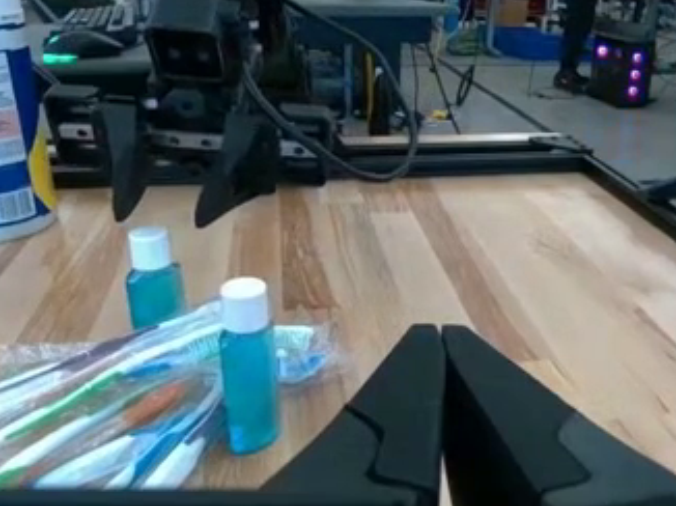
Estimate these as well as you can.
Operator: Which way should you move, and how far in each direction, so you point directly at the small teal bottle located at (247, 357)? Answer in a sentence.
Robot: Jog 7.5 cm left and 11.7 cm down.
Operator: How much approach distance remains between the fingertips and the white cap located at (243, 295)? Tell me briefly.
Robot: 19.9 cm in the pointing direction.
Operator: From the jaws, how far left or right is the white cap located at (243, 295)? Tell me briefly.
Robot: Something like 7.5 cm left.
Operator: how much further does the gripper need to advance to be level with the small teal bottle located at (247, 357)
Tell me briefly.
Robot: Around 19.6 cm forward.
